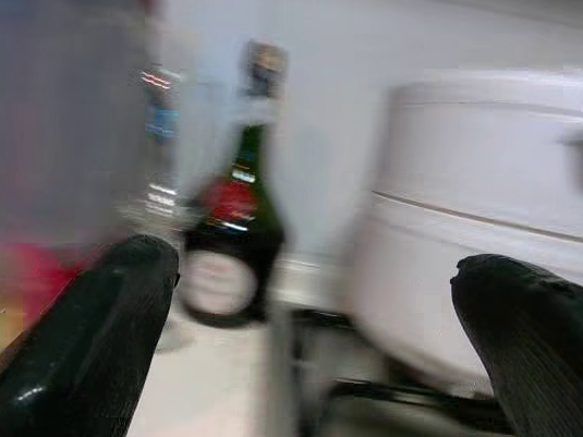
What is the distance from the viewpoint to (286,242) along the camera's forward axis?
0.400 meters

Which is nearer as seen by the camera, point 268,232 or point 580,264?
point 580,264

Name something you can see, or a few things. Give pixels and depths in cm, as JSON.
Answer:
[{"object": "dark bottle", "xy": [232, 227], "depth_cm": 36.8}]

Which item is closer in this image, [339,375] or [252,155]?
[339,375]

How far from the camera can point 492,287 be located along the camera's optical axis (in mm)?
87

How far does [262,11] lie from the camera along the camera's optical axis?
46.0 cm

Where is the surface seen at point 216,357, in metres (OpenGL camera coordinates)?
(-0.058, -0.108, -0.336)

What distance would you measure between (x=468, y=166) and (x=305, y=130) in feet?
0.842

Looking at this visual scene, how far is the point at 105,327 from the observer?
0.205 feet

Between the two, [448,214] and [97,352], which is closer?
[97,352]

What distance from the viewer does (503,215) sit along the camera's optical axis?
23.2 centimetres

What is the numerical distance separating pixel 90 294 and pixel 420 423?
0.896 ft

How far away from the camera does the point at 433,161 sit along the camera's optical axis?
0.851ft

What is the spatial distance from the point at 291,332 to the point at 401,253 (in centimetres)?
14.9

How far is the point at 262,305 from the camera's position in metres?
0.395

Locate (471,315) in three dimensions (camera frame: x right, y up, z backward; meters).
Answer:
(0.039, -0.021, -0.096)

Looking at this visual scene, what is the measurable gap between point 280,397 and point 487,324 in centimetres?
22.2

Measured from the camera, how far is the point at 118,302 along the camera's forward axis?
6.7 centimetres
